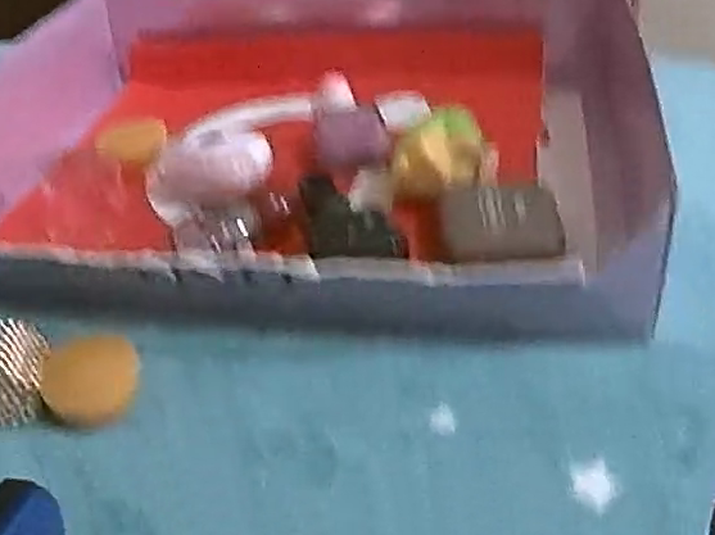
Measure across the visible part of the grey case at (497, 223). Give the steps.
Physical size ≈ 4.8 cm
Edges: (438, 226), (563, 221)
Apparent size = √((563 - 438)² + (226 - 221)²) = 125 px
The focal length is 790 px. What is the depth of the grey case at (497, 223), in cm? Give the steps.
Depth = focal length × physical size / apparent size = 790 × 4.8 / 125 = 30.3 cm
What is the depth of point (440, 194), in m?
0.32
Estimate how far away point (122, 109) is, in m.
0.45
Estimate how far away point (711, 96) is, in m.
0.42
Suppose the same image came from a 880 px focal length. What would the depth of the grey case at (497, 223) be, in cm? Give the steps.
Depth = focal length × physical size / apparent size = 880 × 4.8 / 125 = 33.8 cm
